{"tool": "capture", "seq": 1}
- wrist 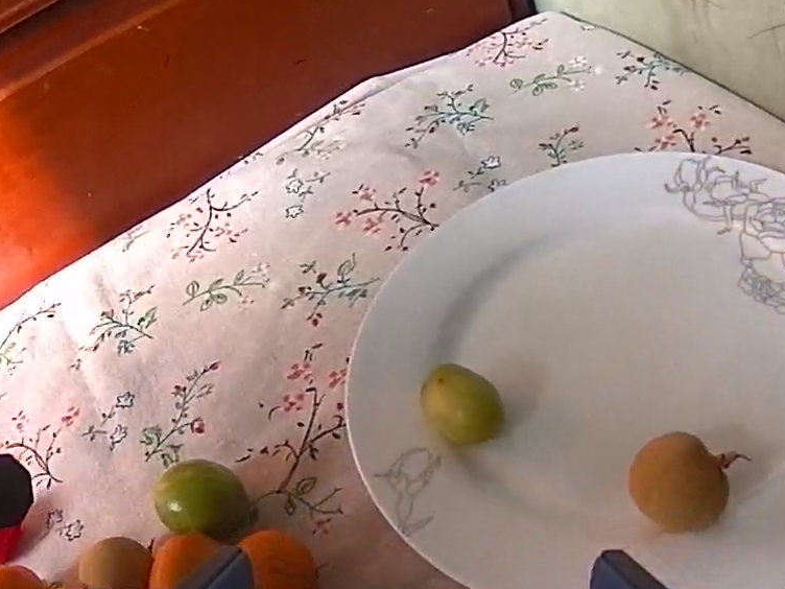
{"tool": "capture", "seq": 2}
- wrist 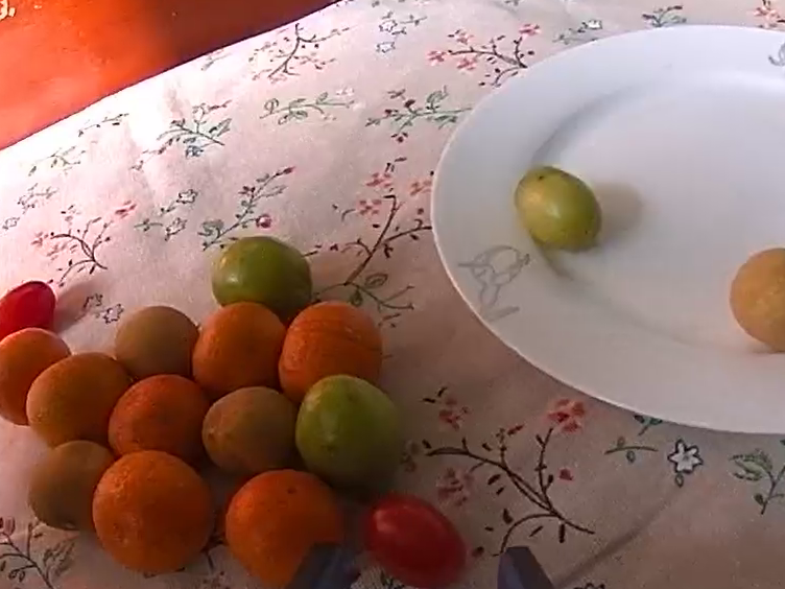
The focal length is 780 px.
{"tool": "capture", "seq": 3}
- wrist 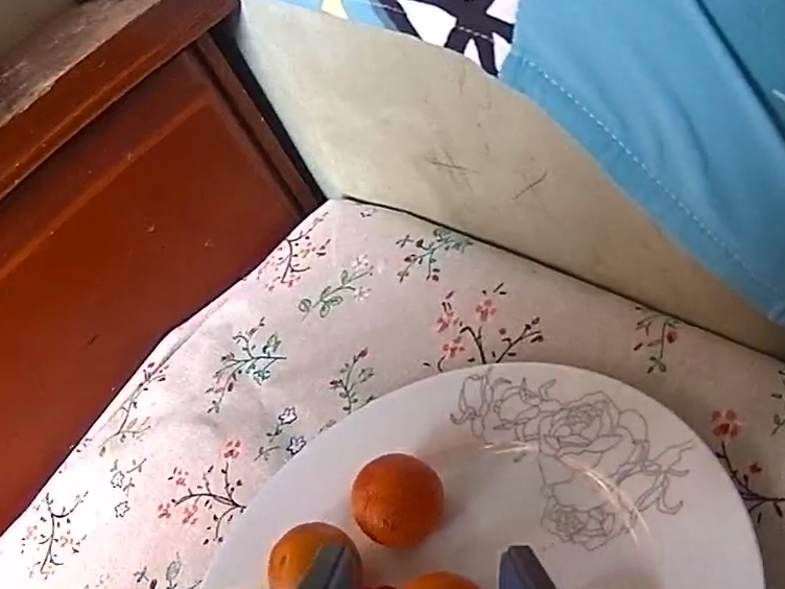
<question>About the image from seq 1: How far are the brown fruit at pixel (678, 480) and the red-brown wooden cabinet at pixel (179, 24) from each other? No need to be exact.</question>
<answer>Roughly 33 centimetres</answer>
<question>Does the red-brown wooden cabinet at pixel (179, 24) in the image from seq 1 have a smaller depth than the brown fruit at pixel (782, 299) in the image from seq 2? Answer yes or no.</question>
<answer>No</answer>
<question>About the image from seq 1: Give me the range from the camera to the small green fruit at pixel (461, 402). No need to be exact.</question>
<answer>Roughly 25 centimetres</answer>
